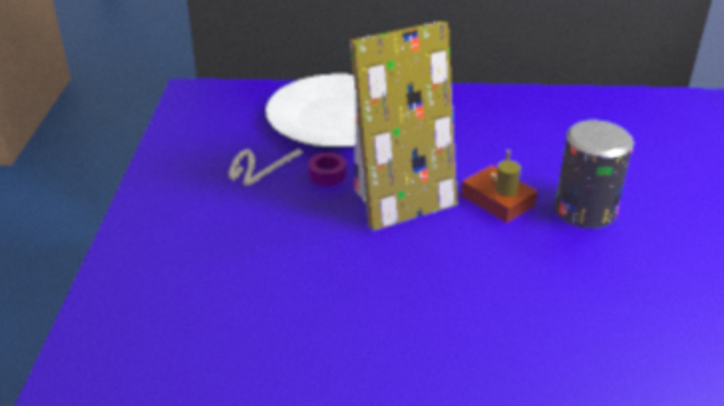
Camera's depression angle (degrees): 36 degrees
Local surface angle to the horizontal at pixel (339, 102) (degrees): 3 degrees
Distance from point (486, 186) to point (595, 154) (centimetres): 14.6 cm
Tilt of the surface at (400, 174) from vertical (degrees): 13 degrees
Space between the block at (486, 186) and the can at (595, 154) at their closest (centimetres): 2.1 cm
